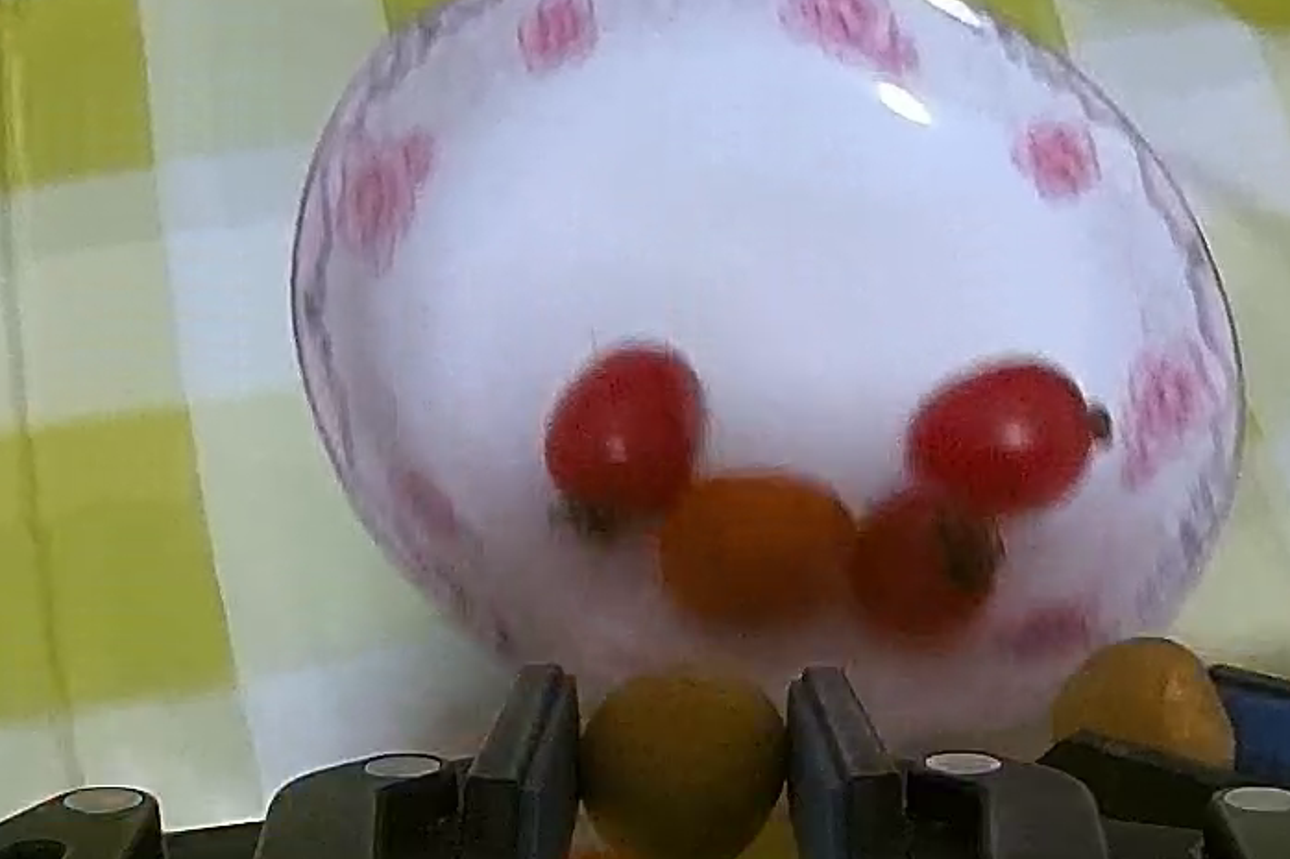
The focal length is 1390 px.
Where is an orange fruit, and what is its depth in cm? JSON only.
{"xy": [751, 551], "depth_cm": 22.4}
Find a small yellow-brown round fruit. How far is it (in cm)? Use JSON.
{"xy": [679, 750], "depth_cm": 14.3}
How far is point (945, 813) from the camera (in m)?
0.11
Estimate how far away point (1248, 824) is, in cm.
9.4
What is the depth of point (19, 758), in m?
0.21
